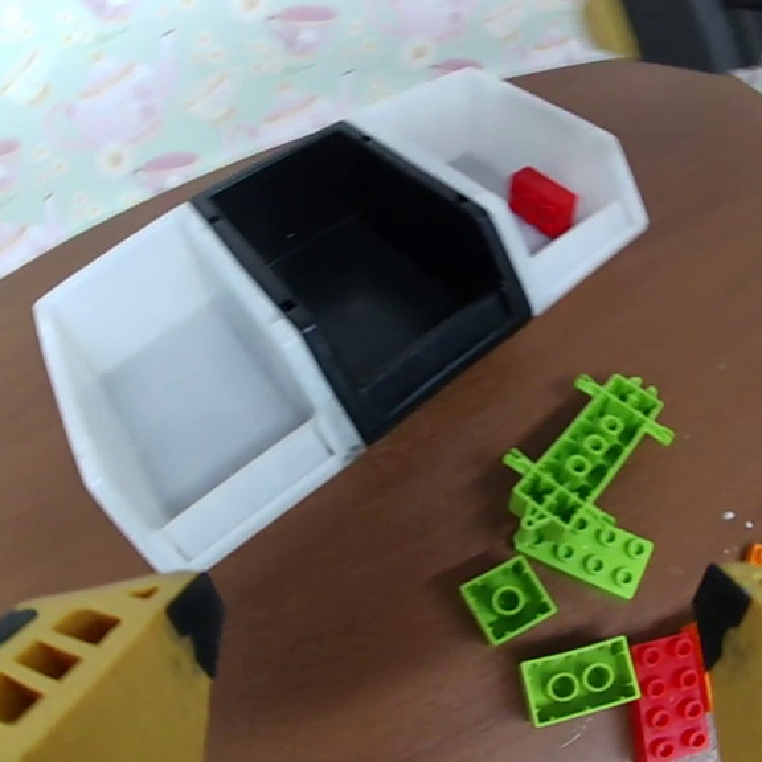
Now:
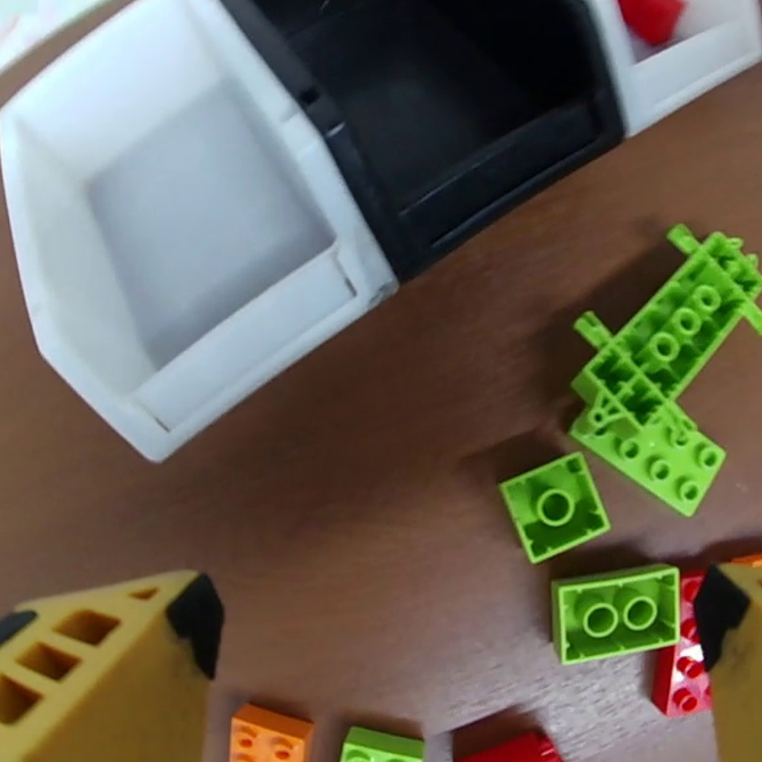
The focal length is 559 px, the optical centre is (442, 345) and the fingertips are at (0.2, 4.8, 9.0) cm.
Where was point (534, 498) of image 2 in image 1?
[489, 596]
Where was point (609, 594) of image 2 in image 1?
[567, 664]
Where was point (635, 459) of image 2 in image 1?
[572, 559]
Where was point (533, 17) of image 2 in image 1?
[451, 231]
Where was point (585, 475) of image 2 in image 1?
[529, 572]
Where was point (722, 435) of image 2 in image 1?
[650, 532]
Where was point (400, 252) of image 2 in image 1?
[364, 420]
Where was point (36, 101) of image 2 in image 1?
[63, 299]
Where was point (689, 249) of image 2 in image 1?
[593, 391]
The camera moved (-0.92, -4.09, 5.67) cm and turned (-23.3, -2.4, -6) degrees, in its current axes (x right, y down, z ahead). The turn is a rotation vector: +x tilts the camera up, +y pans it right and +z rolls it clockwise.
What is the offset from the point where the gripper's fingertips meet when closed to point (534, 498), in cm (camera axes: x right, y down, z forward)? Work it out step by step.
In image 1: (489, 596)
Lens distortion: too large to triangulate
Estimated depth ≈ 20.0 cm
Right of the camera ≈ 3.4 cm
Down from the camera ≈ 5.7 cm
From the fingertips = (right, down, depth) - fingertips = (3.4, 5.7, 20.0) - (0.2, 4.8, 9.0) = (3.2, 0.9, 11.0) cm
Between the fingers? no
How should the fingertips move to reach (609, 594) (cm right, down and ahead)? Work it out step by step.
In image 1: (567, 664)
Lens distortion: too large to triangulate
Estimated depth ≈ 19.0 cm
Right of the camera ≈ 6.4 cm
Down from the camera ≈ 9.6 cm
From the fingertips = (right, down, depth) - fingertips = (6.4, 9.6, 19.0) - (0.2, 4.8, 9.0) = (6.2, 4.8, 10.0) cm
Between the fingers? no
